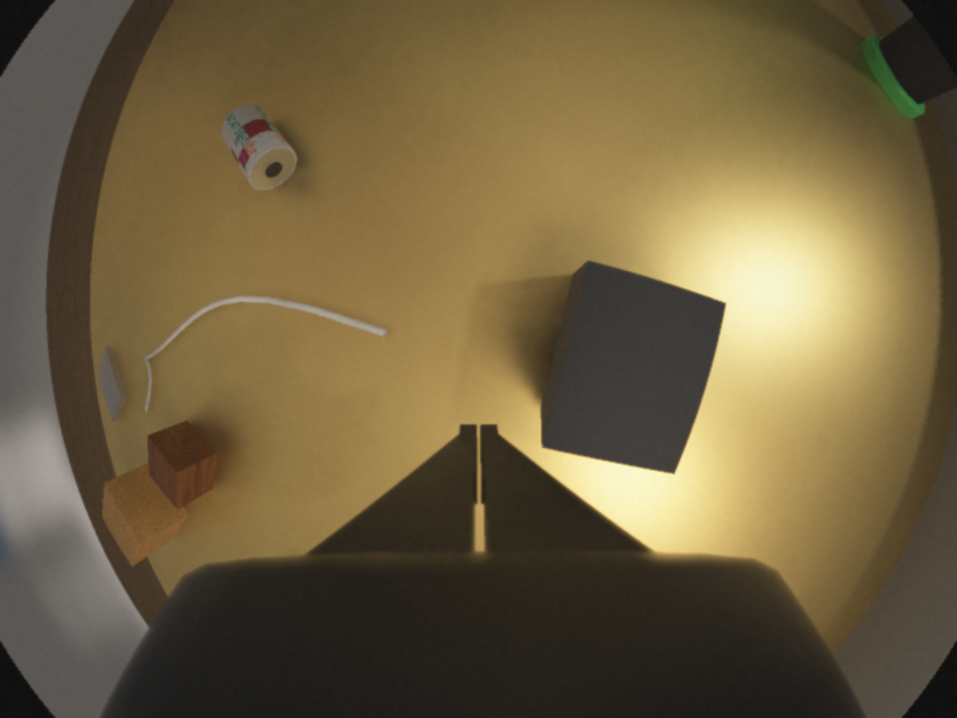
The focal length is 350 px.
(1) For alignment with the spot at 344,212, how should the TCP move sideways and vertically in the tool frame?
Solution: Just 3.0 inches left and 3.0 inches up.
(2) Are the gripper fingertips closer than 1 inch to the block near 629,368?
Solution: nope
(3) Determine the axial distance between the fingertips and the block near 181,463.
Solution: 2.5 inches from the fingertips.
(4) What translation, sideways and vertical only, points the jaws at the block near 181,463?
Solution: Jog 8.9 inches left and 3.2 inches down.
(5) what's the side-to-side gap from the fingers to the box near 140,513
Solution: Looks like 13.0 inches left.
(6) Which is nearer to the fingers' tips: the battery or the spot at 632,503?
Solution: Should be the spot at 632,503.
